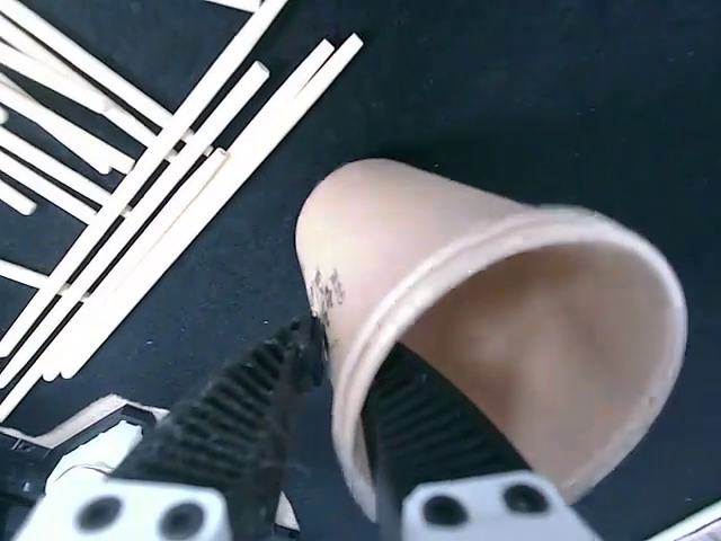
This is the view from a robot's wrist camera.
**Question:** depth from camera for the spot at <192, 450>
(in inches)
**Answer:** 4 inches

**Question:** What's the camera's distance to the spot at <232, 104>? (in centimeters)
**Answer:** 17 centimeters

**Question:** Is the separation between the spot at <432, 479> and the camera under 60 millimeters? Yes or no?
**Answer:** no

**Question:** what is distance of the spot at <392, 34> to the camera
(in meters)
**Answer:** 0.16 meters

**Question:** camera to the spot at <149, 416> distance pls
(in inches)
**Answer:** 10 inches

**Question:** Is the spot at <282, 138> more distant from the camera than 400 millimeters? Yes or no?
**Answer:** no

